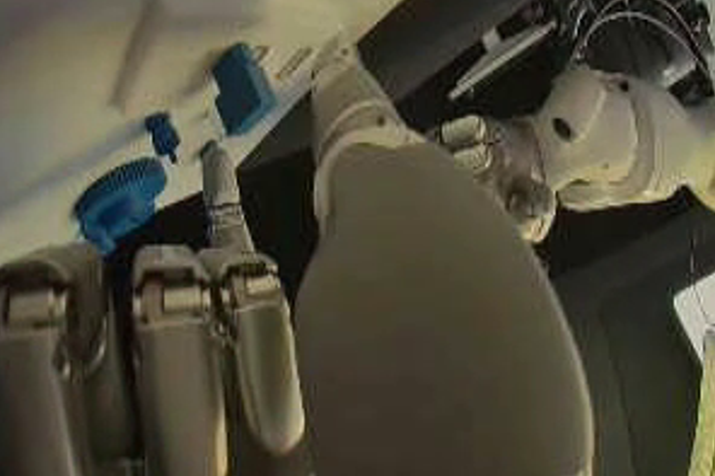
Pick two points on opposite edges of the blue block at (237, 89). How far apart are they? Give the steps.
True span ≈ 2.2 cm
Edge pixels: (216, 98), (268, 78)
Span in pixels = √((268 - 216)² + (98 - 78)²) = 56 px
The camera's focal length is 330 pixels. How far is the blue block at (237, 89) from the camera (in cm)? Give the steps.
Distance = focal length · true span / span in pixels = 330 · 2.2 / 56 = 13.0 cm
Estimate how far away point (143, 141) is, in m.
0.159
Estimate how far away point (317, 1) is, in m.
0.135
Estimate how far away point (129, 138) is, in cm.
14.6
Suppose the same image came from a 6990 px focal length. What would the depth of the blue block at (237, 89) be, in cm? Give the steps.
Distance = focal length · true span / span in pixels = 6990 · 2.2 / 56 = 274.6 cm
